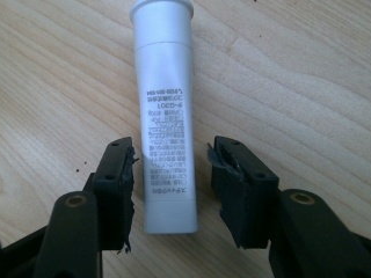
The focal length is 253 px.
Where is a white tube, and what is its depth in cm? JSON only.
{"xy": [165, 116], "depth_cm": 9.2}
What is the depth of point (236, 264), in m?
0.105
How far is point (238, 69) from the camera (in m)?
0.113
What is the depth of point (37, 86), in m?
0.122
